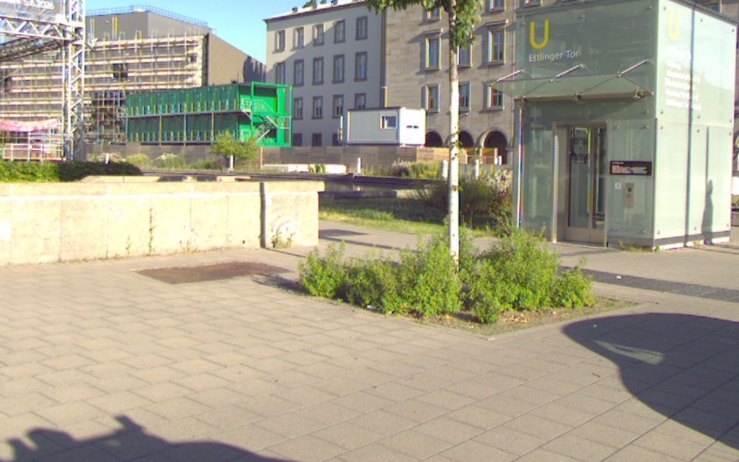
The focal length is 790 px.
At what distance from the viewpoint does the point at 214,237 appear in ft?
35.6

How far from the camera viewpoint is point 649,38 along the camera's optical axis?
44.4 ft

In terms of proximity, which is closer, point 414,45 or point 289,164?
point 289,164

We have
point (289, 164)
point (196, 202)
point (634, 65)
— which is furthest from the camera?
point (289, 164)

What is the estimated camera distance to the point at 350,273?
26.3ft

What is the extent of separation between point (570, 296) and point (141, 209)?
532cm

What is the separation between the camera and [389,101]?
3071 inches

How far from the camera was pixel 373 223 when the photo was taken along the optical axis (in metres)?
16.2

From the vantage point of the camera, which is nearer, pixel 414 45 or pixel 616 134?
pixel 616 134

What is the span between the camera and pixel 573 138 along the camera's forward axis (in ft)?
49.4

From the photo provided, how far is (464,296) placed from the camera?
782 centimetres

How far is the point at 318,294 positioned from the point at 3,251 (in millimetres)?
3750

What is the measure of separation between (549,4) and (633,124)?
275cm

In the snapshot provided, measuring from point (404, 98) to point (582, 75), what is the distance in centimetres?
6405

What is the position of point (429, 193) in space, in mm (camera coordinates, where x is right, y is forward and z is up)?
(1477, 19955, 932)

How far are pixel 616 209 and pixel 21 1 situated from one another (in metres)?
11.8

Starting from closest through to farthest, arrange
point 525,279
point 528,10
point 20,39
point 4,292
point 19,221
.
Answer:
point 4,292 → point 525,279 → point 19,221 → point 528,10 → point 20,39

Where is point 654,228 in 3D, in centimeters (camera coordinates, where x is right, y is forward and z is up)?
(476, 1374, 6)

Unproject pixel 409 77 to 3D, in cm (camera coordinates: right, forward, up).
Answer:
(381, 7607, 1419)

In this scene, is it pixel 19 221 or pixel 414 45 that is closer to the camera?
pixel 19 221

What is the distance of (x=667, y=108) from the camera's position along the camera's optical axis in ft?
44.7

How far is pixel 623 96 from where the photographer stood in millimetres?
13947

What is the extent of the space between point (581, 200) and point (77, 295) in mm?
10770
